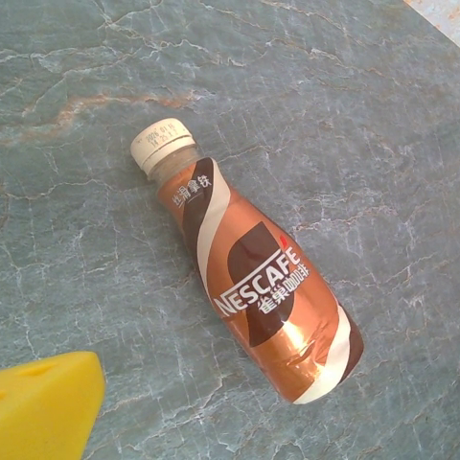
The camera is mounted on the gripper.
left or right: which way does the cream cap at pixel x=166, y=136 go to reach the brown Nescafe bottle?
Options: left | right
right
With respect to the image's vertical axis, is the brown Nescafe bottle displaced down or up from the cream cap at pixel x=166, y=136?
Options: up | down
down
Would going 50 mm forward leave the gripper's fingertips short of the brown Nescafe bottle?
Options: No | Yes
Yes
